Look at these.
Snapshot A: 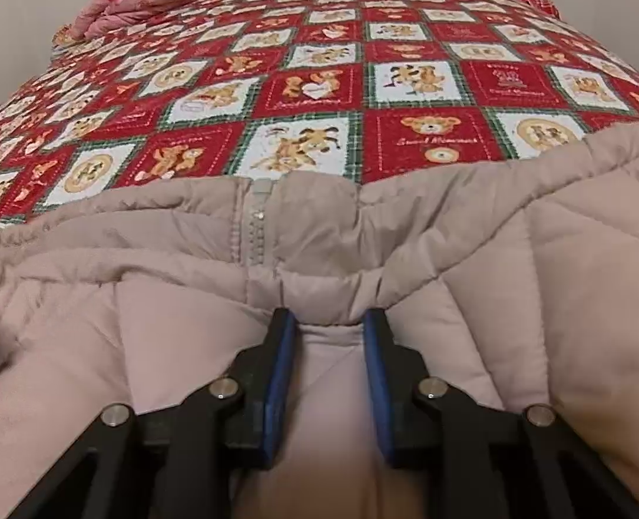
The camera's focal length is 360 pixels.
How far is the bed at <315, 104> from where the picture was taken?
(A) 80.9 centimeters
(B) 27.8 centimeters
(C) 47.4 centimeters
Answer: B
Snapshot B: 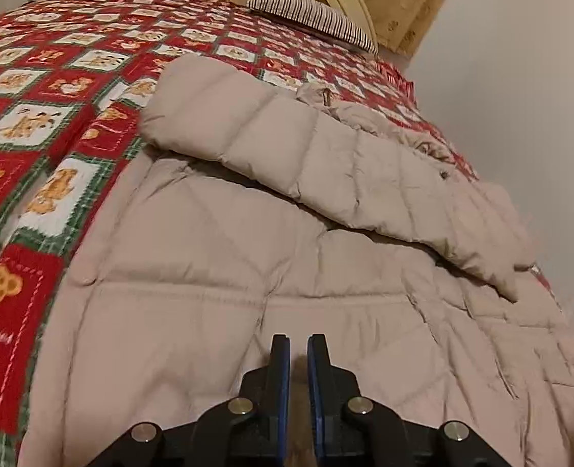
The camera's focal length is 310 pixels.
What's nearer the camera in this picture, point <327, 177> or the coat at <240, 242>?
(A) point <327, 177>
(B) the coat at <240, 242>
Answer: B
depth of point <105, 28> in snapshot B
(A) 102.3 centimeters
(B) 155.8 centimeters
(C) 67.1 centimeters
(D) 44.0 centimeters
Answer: D
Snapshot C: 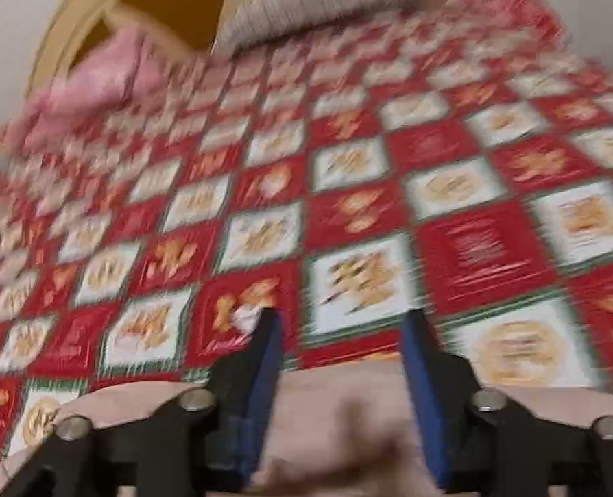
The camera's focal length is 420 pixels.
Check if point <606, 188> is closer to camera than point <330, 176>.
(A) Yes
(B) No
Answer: A
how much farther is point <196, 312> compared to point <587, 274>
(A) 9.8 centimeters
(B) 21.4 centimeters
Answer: A
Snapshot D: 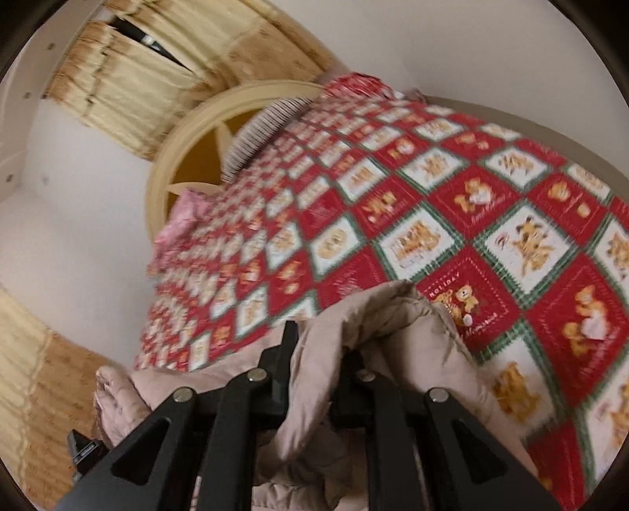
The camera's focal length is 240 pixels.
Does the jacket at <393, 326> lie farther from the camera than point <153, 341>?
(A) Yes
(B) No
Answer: B
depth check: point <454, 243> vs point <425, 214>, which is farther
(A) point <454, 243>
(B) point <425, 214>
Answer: B
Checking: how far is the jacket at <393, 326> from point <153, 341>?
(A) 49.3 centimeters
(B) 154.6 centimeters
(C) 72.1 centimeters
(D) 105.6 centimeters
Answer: D
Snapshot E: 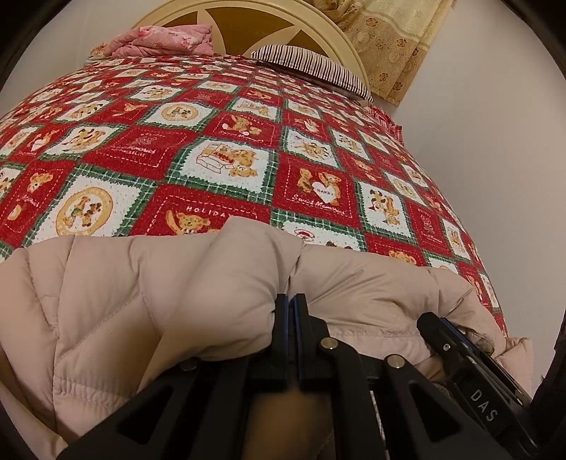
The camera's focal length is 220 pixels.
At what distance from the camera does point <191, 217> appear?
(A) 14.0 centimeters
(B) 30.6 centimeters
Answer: A
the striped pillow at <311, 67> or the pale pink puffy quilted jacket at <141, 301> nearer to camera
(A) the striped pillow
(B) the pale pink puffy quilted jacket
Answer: B
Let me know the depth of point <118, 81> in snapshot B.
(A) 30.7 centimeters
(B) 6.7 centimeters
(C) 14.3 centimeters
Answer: A
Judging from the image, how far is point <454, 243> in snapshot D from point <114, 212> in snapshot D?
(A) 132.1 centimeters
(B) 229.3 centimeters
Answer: B
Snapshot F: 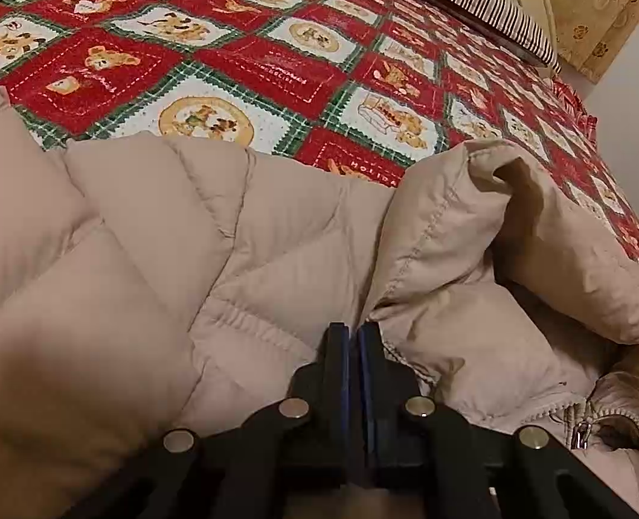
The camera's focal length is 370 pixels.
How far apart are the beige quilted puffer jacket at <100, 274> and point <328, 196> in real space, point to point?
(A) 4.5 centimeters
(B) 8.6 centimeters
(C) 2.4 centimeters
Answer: B
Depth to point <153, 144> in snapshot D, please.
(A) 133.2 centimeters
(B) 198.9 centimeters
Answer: A
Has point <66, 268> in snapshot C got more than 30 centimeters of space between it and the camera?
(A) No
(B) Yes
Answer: B
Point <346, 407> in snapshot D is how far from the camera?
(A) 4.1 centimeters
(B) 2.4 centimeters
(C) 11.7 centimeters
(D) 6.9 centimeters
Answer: D
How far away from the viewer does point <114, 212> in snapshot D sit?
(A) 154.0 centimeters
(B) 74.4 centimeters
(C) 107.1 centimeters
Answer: A
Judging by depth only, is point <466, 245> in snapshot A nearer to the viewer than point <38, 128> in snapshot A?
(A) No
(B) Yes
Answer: B
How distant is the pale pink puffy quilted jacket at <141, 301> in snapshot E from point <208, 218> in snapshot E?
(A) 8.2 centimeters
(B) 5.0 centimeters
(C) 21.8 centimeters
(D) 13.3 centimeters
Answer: A
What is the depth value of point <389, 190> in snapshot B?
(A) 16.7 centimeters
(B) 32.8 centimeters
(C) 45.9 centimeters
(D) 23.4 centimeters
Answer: D
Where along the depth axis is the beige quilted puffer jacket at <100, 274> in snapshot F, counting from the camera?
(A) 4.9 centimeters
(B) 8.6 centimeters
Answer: B
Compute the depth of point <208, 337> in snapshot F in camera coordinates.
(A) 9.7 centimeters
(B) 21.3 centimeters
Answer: A
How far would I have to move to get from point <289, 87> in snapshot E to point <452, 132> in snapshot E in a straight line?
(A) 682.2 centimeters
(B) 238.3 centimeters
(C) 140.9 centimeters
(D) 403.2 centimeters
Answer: C
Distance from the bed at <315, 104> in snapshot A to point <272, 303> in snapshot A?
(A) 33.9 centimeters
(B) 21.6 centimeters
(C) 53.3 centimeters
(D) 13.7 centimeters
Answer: B
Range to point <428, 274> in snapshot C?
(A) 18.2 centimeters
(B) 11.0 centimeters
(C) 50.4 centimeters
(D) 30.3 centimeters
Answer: D
